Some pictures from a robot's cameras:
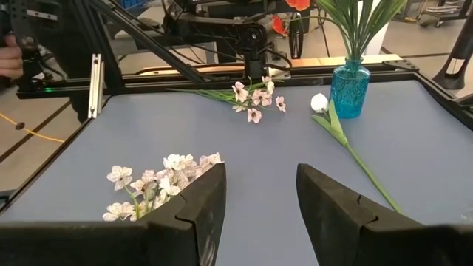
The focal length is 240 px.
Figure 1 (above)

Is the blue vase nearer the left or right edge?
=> right
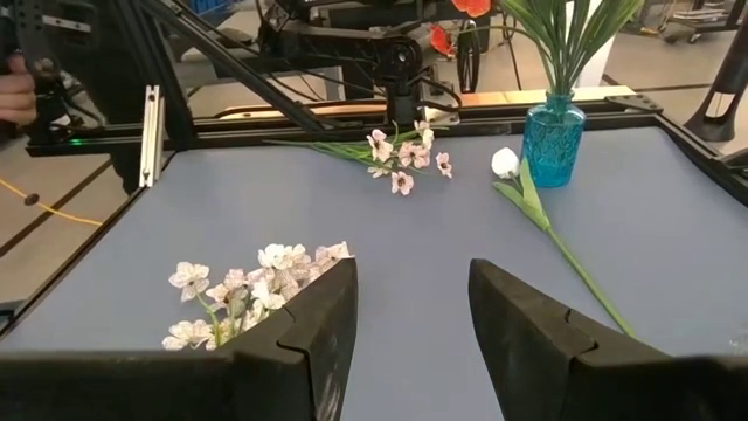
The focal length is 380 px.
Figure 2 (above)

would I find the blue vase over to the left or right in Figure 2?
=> right
